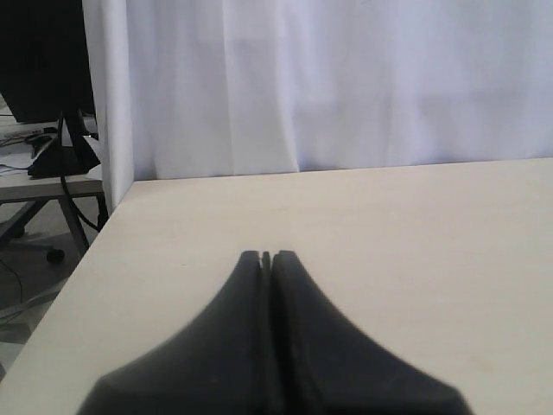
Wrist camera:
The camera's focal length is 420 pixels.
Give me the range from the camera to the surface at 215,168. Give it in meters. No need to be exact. I'd estimate 0.70 m.
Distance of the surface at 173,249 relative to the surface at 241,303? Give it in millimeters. Close to 461 mm.
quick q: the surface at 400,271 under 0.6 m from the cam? Yes
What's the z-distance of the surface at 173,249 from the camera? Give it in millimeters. About 529 mm.
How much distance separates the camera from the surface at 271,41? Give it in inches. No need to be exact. The surface at 271,41 sits about 24 in away.
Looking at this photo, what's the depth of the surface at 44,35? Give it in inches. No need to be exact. That's 29 in.
